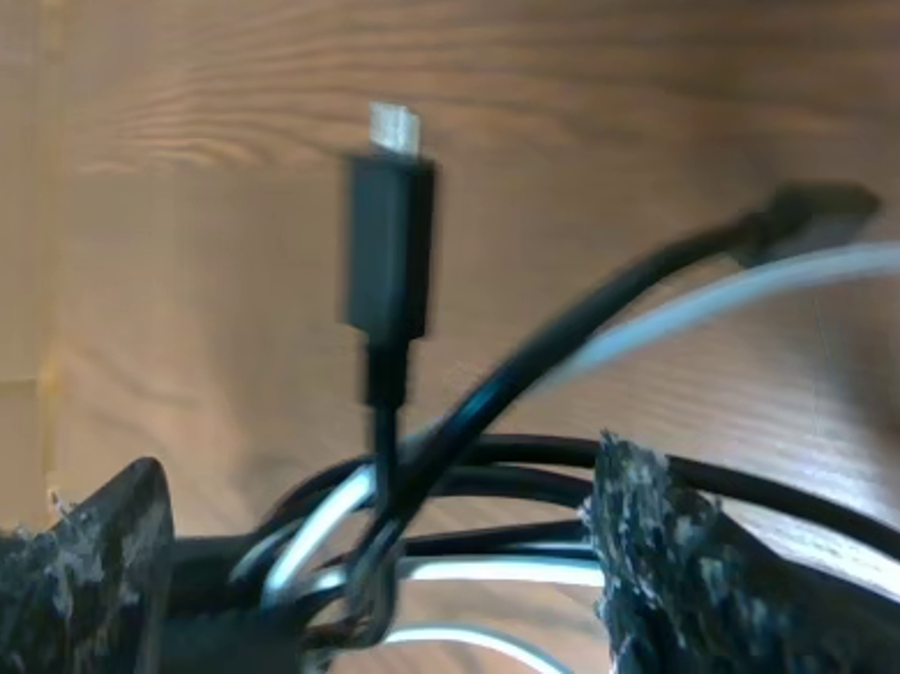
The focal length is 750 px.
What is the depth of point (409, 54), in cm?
36.5
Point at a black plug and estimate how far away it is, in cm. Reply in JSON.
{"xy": [813, 220], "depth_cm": 21.9}
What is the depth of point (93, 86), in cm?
76.8
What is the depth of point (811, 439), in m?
0.220
